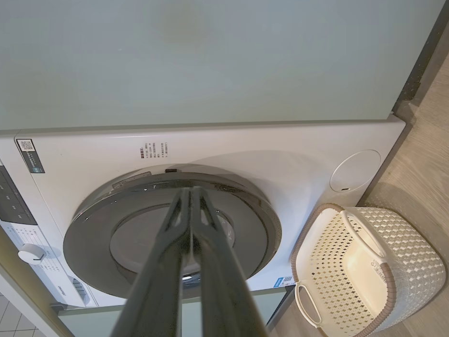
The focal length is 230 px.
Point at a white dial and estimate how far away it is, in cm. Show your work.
Pixel: (31, 253)
Edge pixels: (20, 248), (42, 259)
Apparent size = √((42 − 20)² + (259 − 248)²) = 25 px
True size ≈ 5.1 cm
Distance from the camera = focal length × true size ÷ apparent size = 230 × 5.1 ÷ 25 = 46.9 cm
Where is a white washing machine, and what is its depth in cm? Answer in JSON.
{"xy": [78, 186], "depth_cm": 40.3}
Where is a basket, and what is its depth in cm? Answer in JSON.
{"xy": [370, 272], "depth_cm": 53.2}
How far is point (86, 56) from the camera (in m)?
0.29
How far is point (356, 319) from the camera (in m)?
0.52
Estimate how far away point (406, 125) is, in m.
0.43
